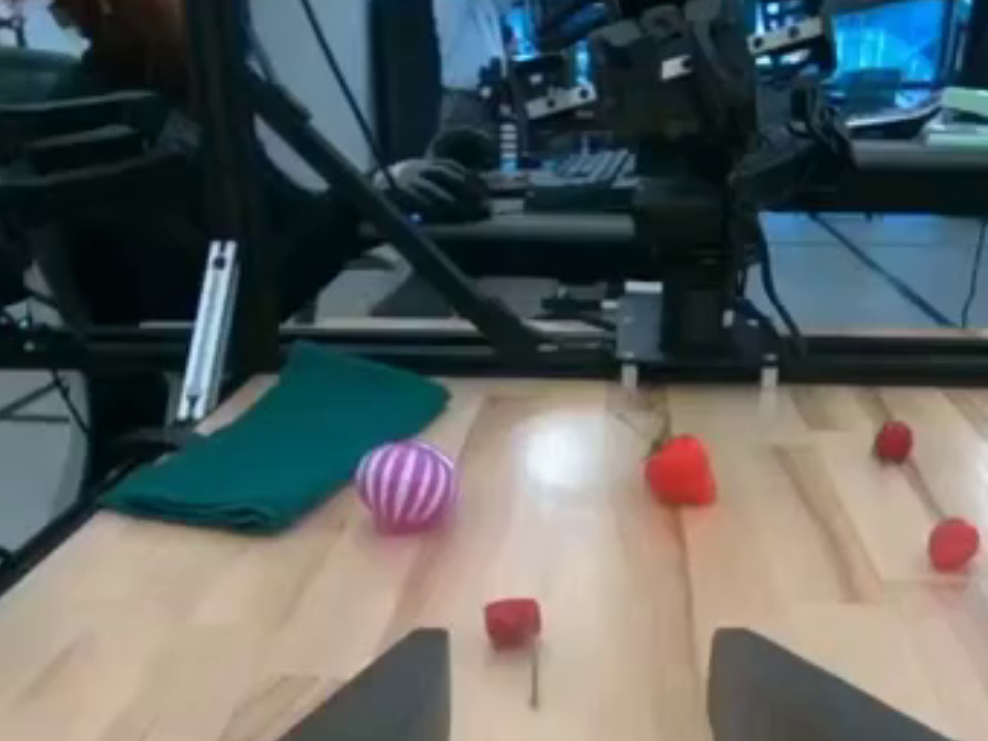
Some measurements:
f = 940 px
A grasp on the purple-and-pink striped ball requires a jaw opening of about 5.3 centimetres.
